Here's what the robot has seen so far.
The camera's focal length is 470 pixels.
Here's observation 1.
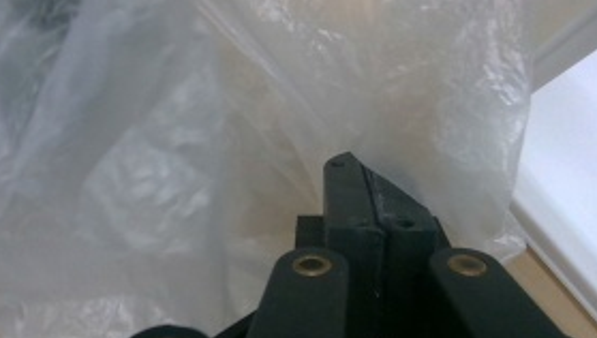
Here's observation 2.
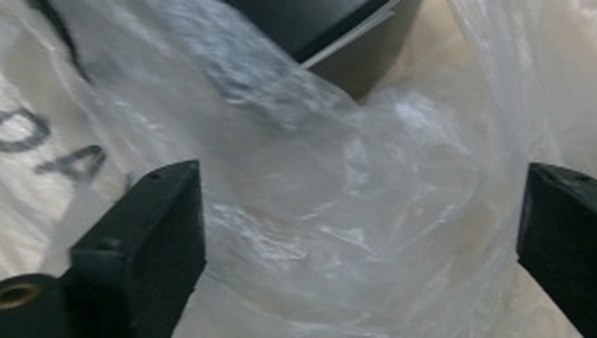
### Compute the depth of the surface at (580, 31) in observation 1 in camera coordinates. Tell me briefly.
It's 75 mm away.

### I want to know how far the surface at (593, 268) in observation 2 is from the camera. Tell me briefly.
Estimated at 75 mm.

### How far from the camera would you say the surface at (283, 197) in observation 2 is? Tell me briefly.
Depth: 124 mm.

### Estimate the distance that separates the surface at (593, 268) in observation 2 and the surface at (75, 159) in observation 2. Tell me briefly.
Around 119 mm.

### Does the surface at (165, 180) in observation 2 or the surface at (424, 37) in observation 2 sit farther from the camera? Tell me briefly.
The surface at (424, 37) in observation 2 is more distant.

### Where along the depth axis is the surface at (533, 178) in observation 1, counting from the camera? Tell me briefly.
Maybe 137 mm.

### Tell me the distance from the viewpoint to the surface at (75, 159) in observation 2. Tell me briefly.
It's 123 mm away.

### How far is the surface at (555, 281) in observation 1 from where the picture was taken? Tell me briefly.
About 135 mm.

